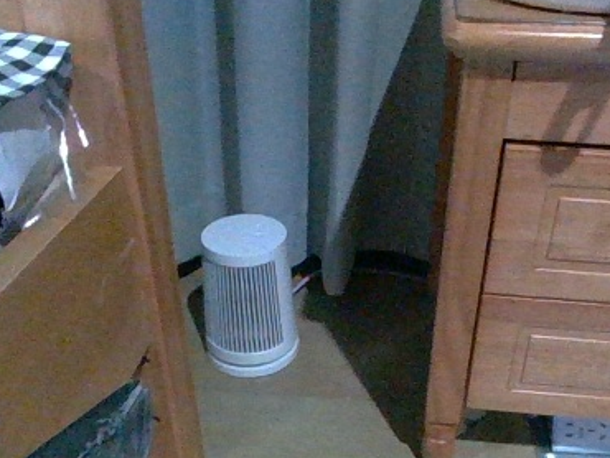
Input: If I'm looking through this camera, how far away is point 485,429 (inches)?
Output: 30.6 inches.
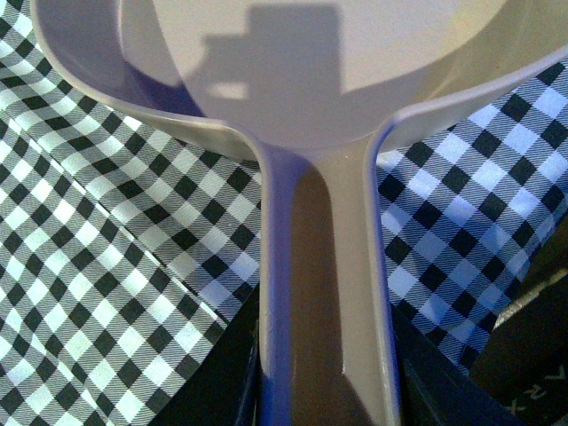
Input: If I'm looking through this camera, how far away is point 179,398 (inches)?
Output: 2.4 inches.
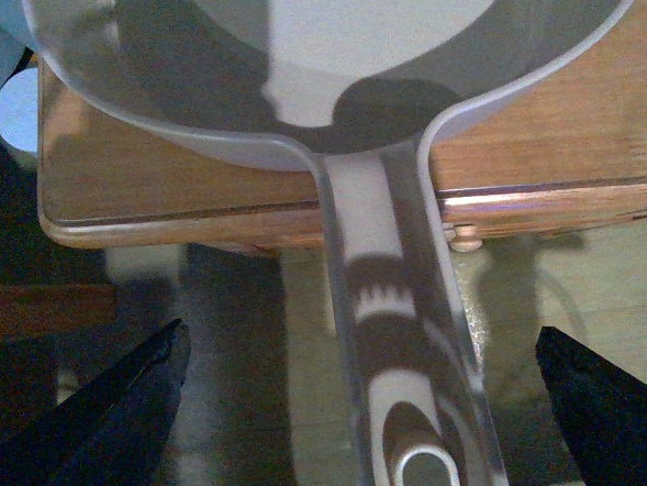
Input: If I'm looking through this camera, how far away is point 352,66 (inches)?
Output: 7.6 inches.
